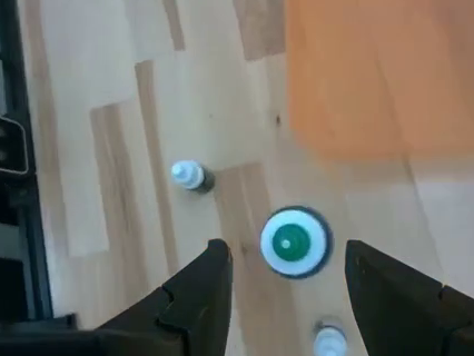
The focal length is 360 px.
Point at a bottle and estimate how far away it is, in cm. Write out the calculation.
Position in the image: (193, 177)
Edge pixels: (188, 189), (197, 163)
Span in the image = sqrt((197 - 188)^2 + (189 - 163)^2) = 28 px
Actual span: about 1.8 cm
Depth = focal length * actual span / span in the image = 360 * 1.8 / 28 = 23.1 cm
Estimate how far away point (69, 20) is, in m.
0.30
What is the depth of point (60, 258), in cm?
27.4
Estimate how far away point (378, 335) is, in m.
0.08
